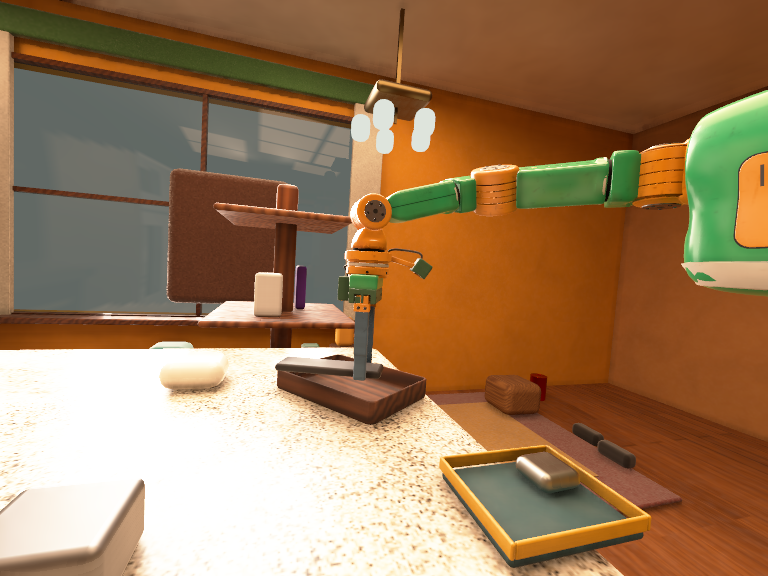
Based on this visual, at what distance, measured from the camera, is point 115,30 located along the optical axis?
91.78 inches

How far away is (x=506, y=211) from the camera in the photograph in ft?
1.72

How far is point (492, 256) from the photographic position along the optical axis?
3.41m

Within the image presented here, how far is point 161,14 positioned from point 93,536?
10.728 ft

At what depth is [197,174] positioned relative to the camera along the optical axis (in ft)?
7.50

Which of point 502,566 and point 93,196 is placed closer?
point 502,566

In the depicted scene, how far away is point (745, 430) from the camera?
2.80m

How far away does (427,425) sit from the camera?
1.645 feet

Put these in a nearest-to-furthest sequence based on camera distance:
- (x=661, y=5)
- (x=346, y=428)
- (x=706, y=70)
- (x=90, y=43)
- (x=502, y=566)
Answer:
(x=502, y=566)
(x=346, y=428)
(x=661, y=5)
(x=90, y=43)
(x=706, y=70)

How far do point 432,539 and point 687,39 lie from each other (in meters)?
3.38

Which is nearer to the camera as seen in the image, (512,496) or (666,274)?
(512,496)

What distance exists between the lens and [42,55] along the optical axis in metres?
2.30

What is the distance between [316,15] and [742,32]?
2.75 metres

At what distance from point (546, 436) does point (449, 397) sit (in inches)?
34.00

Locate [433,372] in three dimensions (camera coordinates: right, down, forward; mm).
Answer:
(476, 812, 3312)

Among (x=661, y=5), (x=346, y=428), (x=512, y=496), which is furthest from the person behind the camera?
(x=661, y=5)

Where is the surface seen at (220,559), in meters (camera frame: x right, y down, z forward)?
(-0.122, 0.202, 0.257)

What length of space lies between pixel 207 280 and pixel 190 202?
1.720 feet

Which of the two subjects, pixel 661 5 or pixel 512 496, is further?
pixel 661 5

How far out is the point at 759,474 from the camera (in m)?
2.19

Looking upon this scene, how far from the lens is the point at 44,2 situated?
7.491 feet

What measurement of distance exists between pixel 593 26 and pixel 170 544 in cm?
312.8

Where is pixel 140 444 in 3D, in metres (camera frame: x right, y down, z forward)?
(-0.286, 0.184, 0.404)
